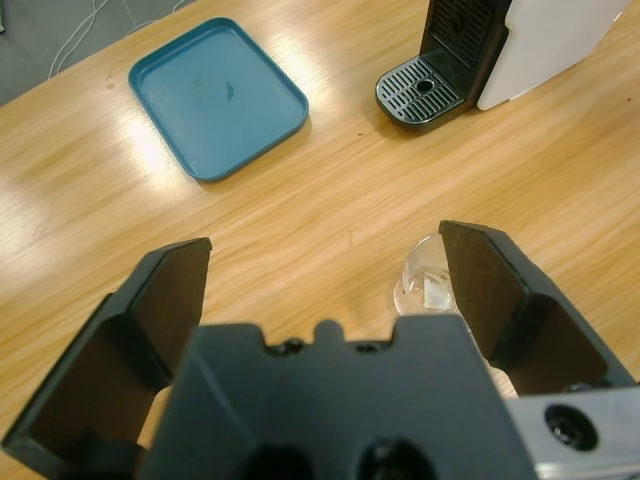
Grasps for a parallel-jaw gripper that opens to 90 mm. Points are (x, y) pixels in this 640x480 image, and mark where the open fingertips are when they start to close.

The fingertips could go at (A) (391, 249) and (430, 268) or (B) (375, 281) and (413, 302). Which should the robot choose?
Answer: A

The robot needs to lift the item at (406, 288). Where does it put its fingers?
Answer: [[396, 256], [423, 268]]

